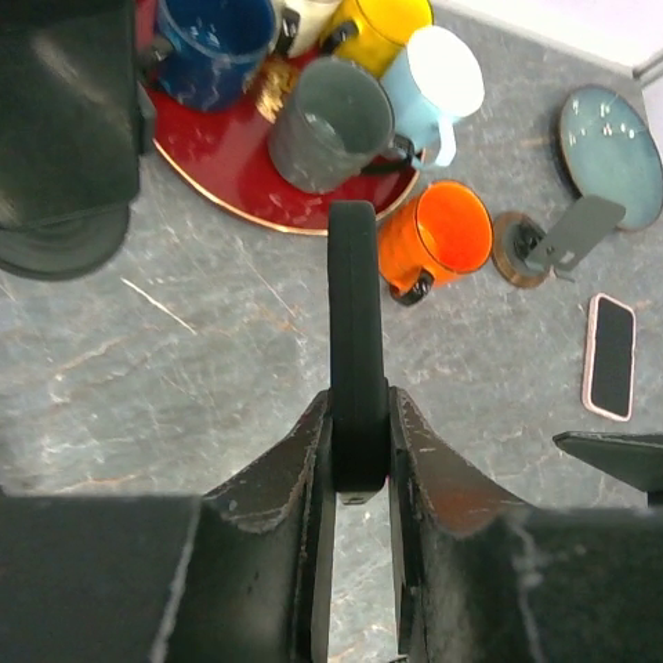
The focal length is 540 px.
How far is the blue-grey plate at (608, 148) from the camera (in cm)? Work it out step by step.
Real size ≈ 20.8 cm
Opposite edges: (579, 88), (643, 228)
Size in pixels = sqrt((643 - 579)^2 + (228 - 88)^2) = 154 px
Depth = focal length * real size / size in pixels = 540 * 20.8 / 154 = 72.9 cm
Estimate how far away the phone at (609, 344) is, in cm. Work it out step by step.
Real size ≈ 15.1 cm
Opposite edges: (606, 415), (612, 298)
Size in pixels = sqrt((612 - 606)^2 + (415 - 298)^2) = 117 px
Depth = focal length * real size / size in pixels = 540 * 15.1 / 117 = 69.7 cm
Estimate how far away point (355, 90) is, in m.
0.469
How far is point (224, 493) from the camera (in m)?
0.081
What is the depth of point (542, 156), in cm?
69.5
